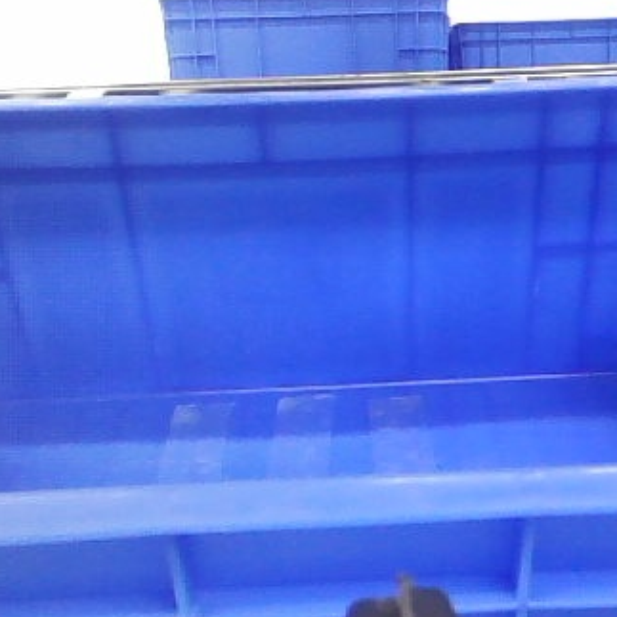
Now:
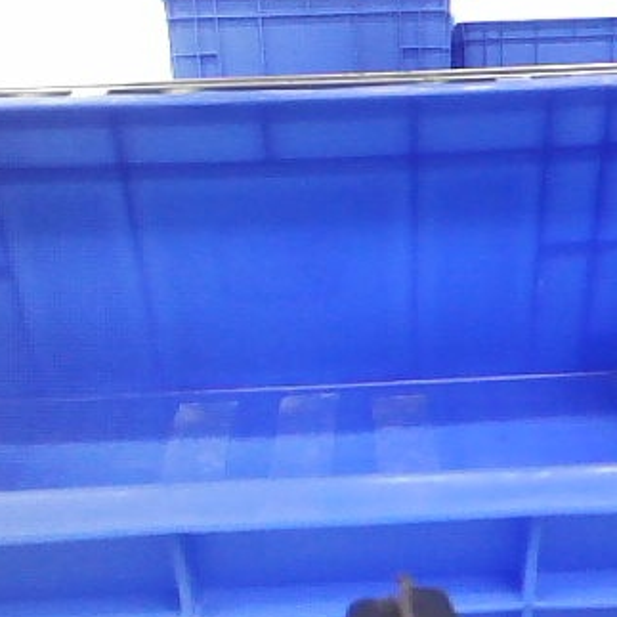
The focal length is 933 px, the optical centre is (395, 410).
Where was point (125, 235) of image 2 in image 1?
[122, 237]
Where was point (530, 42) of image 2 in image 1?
[527, 44]
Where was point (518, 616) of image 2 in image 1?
[513, 616]
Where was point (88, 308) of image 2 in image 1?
[86, 309]
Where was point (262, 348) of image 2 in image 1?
[259, 349]
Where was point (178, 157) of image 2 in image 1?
[175, 159]
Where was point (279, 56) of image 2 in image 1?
[276, 57]
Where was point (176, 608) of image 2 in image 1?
[173, 609]
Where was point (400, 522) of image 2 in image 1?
[396, 523]
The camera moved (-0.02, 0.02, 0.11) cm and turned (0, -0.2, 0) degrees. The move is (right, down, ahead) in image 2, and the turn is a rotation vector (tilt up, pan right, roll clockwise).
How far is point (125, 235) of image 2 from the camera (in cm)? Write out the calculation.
Match in image 1: (122, 237)
Lens distortion: small
Without the rotation = (122, 237) rotated by (0, 0.2, 0) degrees = (126, 237)
Disparity in y = 237 - 235 = 2 px, too small to triangulate
Depth ~ 45.2 cm
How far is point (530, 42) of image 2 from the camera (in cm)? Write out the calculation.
Match in image 1: (527, 44)
Lens distortion: small
Without the rotation = (527, 44) rotated by (0, 0.2, 0) degrees = (530, 44)
Disparity in y = 44 - 42 = 2 px, too small to triangulate
Depth ~ 143.5 cm
